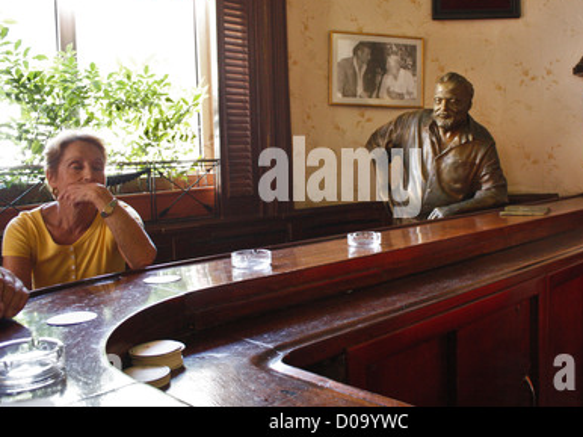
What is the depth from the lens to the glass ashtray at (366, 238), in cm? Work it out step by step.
Edges: (347, 239), (381, 237)
True span across the view ~ 13.0 cm
Span in pixels = sqrt((381 - 347)**2 + (239 - 237)**2) = 34 px
Focal length ~ 590 px
Depth = focal length * true span / span in pixels = 590 * 13.0 / 34 = 225.6 cm
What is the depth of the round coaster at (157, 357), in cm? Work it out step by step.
Edges: (128, 351), (183, 358)
True span across the view ~ 11.8 cm
Span in pixels = sqrt((183 - 128)**2 + (358 - 351)**2) = 55 px
Depth = focal length * true span / span in pixels = 590 * 11.8 / 55 = 126.6 cm
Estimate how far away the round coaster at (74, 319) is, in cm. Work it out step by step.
Edges: (46, 322), (97, 314)
True span across the view ~ 11.9 cm
Span in pixels = sqrt((97 - 46)**2 + (322 - 314)**2) = 52 px
Depth = focal length * true span / span in pixels = 590 * 11.9 / 52 = 135.0 cm
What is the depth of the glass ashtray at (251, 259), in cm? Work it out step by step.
Edges: (230, 260), (272, 258)
True span across the view ~ 13.1 cm
Span in pixels = sqrt((272 - 230)**2 + (260 - 258)**2) = 42 px
Depth = focal length * true span / span in pixels = 590 * 13.1 / 42 = 184.0 cm
